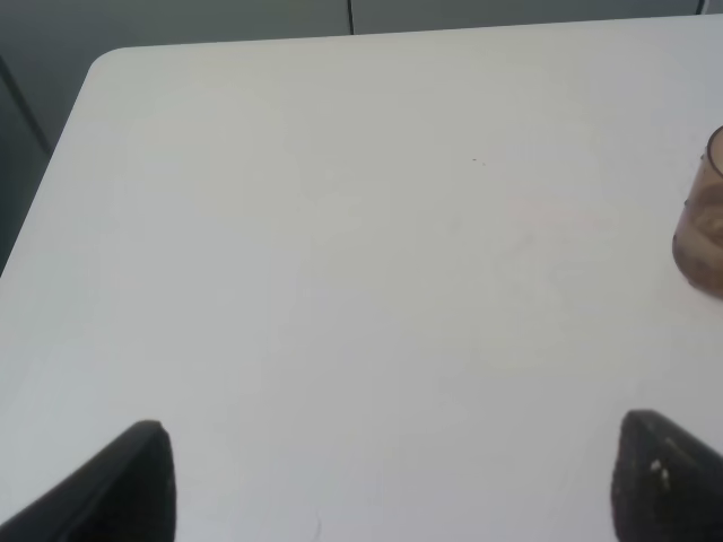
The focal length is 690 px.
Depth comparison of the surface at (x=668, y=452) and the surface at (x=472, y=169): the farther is the surface at (x=472, y=169).
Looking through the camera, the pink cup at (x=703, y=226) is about 41.2 cm away.
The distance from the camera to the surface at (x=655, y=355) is 41.7 cm.
